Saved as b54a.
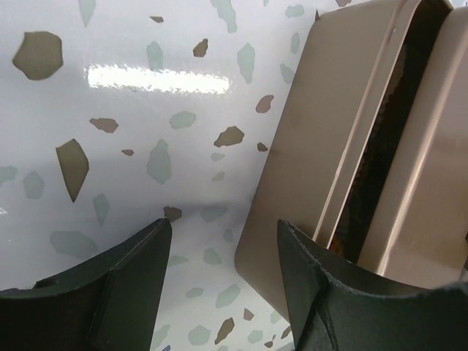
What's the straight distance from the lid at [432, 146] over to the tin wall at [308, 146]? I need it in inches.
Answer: 2 in
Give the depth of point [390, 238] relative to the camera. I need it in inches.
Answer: 5 in
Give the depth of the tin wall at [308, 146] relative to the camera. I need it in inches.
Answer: 6 in
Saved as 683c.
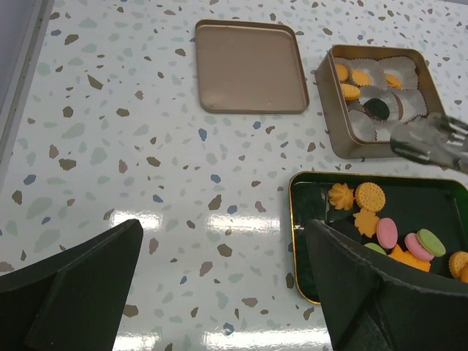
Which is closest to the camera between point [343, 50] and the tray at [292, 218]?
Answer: The tray at [292, 218]
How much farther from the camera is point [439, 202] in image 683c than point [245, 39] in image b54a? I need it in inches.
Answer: 13 in
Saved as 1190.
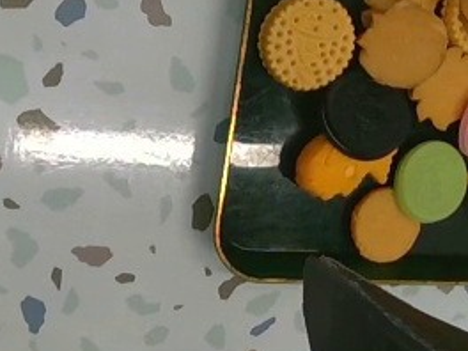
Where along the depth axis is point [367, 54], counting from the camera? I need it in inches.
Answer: 14 in
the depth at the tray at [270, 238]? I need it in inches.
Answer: 15 in
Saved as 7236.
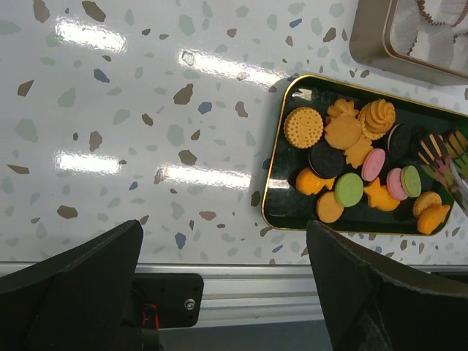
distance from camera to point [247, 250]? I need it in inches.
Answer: 14 in
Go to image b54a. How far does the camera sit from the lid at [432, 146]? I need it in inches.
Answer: 5 in
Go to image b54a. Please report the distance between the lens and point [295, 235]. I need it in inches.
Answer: 4 in
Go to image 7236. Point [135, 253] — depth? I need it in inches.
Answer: 5 in
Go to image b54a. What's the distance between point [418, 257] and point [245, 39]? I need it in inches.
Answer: 6 in
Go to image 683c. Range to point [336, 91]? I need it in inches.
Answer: 18 in
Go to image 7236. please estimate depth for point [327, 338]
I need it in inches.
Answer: 17 in
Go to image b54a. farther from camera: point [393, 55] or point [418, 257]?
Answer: Point [418, 257]
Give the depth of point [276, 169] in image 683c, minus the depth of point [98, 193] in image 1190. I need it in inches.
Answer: 4 in
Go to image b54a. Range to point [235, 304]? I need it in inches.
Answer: 8 in
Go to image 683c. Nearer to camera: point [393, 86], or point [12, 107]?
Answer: Point [12, 107]
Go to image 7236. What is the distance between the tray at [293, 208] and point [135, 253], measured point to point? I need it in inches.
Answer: 10 in
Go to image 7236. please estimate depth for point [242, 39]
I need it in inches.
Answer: 12 in
